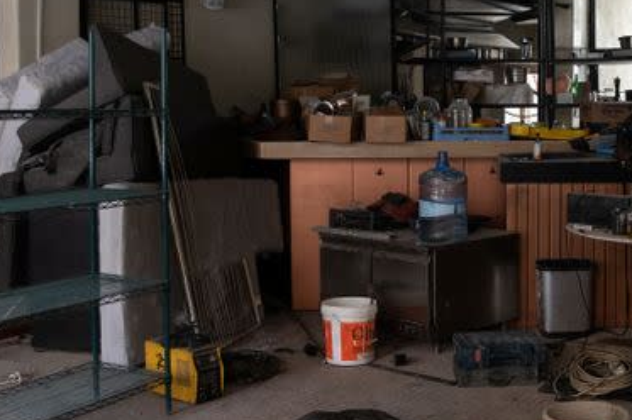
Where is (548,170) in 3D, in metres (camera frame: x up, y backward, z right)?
(0.22, -5.06, 1.32)

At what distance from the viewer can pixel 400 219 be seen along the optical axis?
5196 mm

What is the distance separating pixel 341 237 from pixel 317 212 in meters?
0.63

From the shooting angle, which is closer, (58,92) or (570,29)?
(58,92)

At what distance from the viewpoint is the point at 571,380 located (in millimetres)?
4067

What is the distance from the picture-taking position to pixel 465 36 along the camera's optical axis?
871cm

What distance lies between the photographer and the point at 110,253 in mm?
4803

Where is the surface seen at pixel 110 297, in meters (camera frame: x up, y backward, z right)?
(-0.35, -3.95, -0.83)

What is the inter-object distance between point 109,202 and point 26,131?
1529 millimetres

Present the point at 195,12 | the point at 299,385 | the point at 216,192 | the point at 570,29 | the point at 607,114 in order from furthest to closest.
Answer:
the point at 570,29 → the point at 195,12 → the point at 607,114 → the point at 216,192 → the point at 299,385

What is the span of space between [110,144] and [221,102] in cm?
292

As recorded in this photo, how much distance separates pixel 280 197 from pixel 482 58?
111 inches

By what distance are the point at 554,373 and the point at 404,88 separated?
4.40 m

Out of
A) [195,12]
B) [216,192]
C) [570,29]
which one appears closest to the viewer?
[216,192]

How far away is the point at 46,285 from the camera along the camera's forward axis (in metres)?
4.15

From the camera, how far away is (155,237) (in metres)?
4.94

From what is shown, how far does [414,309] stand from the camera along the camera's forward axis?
494 cm

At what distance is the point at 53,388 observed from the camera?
4.37 m

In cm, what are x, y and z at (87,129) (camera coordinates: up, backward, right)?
(44, -512, -121)

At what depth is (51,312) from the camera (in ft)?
12.2

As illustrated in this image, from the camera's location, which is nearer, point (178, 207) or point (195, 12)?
point (178, 207)

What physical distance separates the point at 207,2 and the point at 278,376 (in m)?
3.90

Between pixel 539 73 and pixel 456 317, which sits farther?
pixel 539 73
